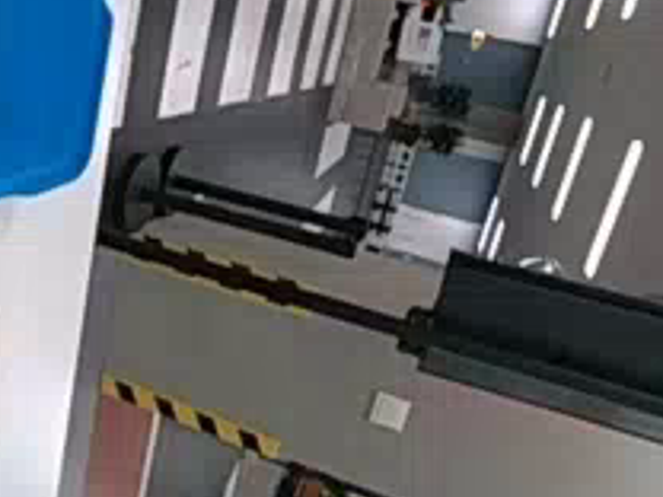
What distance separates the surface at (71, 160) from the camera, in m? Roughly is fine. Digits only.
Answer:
0.46
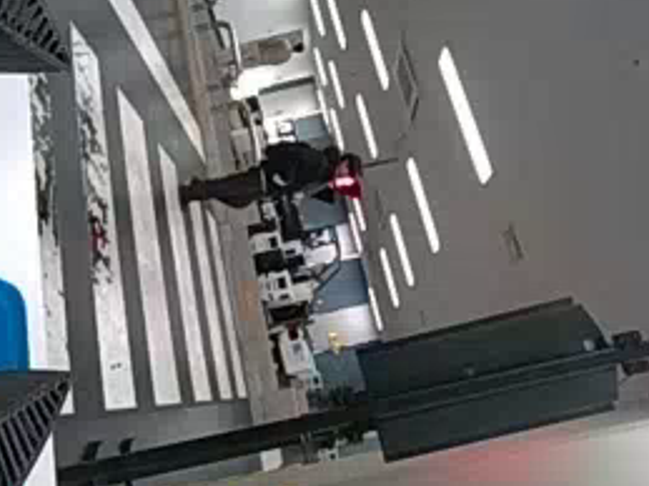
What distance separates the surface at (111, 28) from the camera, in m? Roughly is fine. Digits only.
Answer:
3.96
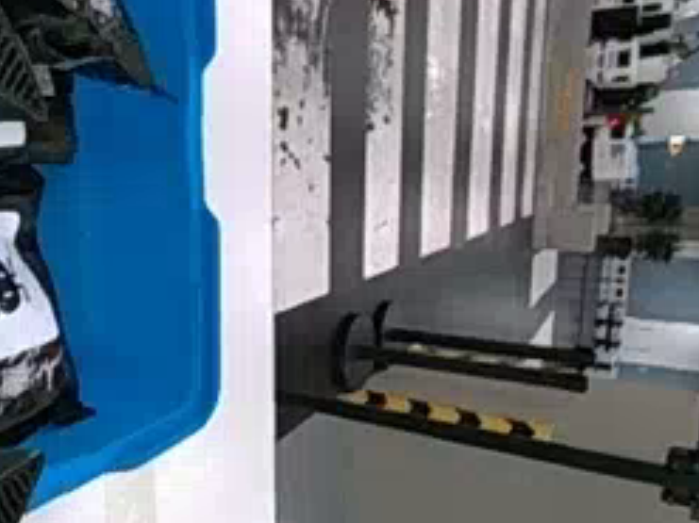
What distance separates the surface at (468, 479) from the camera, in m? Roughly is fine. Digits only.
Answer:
2.38
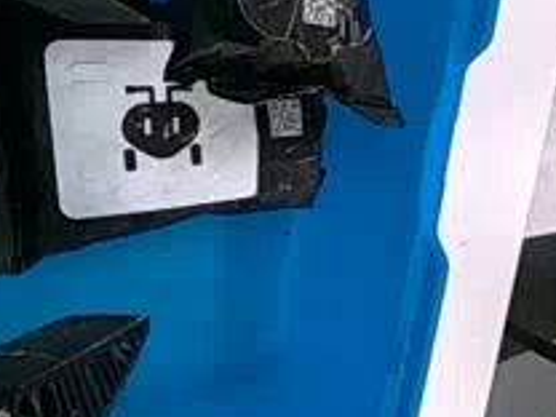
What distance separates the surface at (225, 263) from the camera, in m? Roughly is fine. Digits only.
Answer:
0.27
